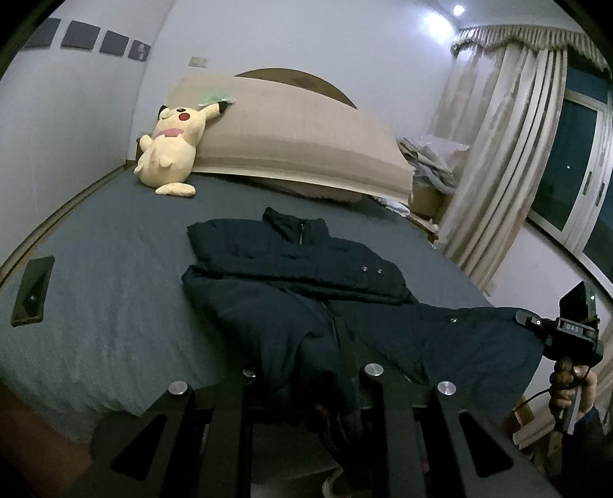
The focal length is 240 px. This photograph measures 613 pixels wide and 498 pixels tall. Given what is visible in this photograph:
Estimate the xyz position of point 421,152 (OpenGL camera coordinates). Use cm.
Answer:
(87.8, 75.6, -160.3)

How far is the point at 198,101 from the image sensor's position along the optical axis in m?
0.718

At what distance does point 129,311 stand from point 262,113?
2.681 feet

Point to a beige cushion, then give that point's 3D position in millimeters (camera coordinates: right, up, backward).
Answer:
(301, 139), at (-19, 413, -837)

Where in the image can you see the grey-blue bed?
(113, 288)

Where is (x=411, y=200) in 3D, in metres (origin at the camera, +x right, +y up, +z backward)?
(0.486, 0.227, -1.027)

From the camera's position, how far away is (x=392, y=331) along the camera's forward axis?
368 millimetres

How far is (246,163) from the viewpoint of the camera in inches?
32.70

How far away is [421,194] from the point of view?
1.669 meters

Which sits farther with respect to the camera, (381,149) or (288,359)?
(381,149)

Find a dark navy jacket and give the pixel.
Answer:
(301, 260)

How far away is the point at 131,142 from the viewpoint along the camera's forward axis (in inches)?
59.58

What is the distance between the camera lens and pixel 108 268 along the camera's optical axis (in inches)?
12.10

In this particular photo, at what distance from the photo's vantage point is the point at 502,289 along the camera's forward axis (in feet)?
3.824

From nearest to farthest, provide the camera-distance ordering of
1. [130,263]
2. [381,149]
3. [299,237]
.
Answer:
[130,263] → [299,237] → [381,149]

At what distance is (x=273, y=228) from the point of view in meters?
0.567

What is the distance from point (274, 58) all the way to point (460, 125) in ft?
5.358

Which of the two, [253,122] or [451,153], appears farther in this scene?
[451,153]

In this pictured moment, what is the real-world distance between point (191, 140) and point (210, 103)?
0.208 metres

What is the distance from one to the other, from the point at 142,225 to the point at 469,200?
1854mm

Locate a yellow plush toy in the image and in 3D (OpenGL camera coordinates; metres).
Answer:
(171,150), at (-0.385, 0.287, -0.573)
